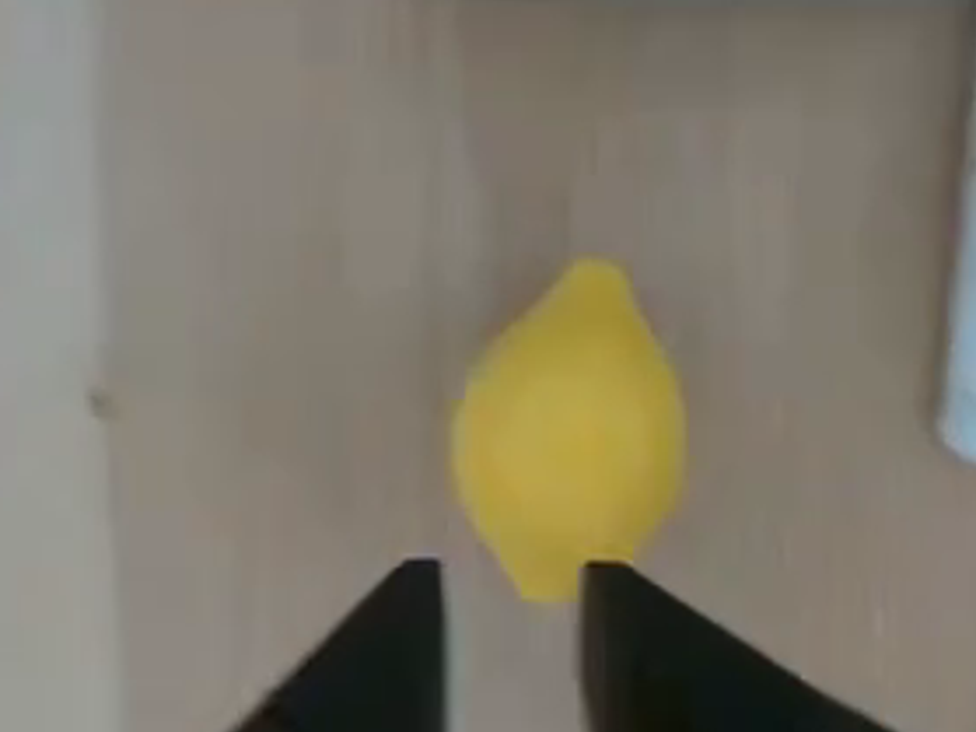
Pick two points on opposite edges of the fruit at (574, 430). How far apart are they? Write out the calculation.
True size ≈ 4.4 cm
Edges: (457, 489), (676, 380)
Apparent size = sqrt((676 - 457)^2 + (489 - 380)^2) = 245 px
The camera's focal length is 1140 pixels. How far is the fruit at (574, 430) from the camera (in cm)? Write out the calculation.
Distance = focal length * true size / apparent size = 1140 * 4.4 / 245 = 20.5 cm
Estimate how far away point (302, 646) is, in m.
0.234
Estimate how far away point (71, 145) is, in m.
0.214
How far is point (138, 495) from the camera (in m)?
0.226
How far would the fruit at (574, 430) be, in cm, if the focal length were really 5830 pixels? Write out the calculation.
Distance = focal length * true size / apparent size = 5830 * 4.4 / 245 = 104.7 cm
